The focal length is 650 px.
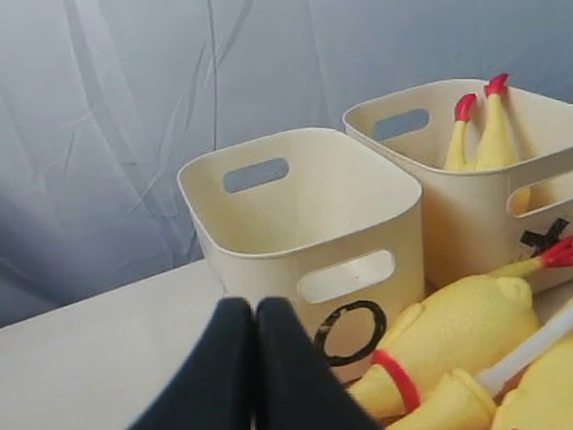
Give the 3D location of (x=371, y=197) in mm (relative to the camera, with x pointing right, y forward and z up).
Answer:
(82, 633, 18)

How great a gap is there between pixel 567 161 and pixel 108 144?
55.6cm

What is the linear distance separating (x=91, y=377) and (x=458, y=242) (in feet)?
1.19

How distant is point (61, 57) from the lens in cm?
78.3

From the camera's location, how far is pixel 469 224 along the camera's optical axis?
56.3 cm

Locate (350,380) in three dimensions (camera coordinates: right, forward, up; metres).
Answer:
(0.051, 0.543, -0.134)

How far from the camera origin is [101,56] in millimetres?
793

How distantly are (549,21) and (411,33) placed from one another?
226 millimetres

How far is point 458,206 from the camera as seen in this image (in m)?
0.56

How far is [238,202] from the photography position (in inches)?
27.76

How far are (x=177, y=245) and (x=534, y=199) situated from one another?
19.77 inches

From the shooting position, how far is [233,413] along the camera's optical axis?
0.268 ft

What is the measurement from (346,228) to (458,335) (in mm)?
252

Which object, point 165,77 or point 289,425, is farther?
point 165,77

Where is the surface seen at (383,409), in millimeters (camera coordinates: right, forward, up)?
(69, 486, -139)

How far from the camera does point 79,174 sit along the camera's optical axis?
866mm

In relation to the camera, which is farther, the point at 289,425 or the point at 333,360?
the point at 333,360

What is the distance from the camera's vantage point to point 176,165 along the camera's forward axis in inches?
34.93

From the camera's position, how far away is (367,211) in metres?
0.65

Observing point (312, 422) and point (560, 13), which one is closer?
point (312, 422)

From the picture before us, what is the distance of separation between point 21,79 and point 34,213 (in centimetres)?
19.3

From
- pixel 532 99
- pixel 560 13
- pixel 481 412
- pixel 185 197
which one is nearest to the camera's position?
pixel 481 412

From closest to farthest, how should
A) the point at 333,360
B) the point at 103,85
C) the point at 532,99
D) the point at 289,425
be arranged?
the point at 289,425
the point at 333,360
the point at 532,99
the point at 103,85
